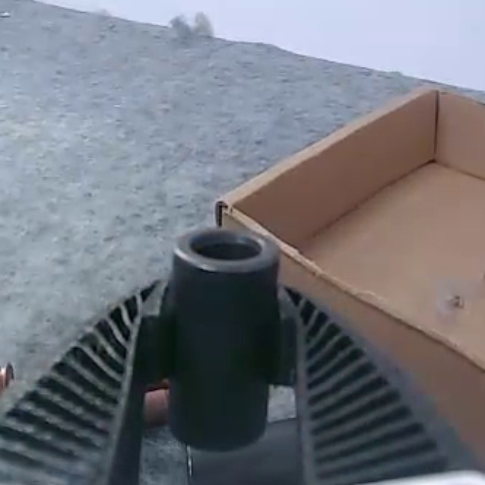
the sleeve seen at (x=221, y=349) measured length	38 mm
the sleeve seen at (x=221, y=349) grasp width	20 mm
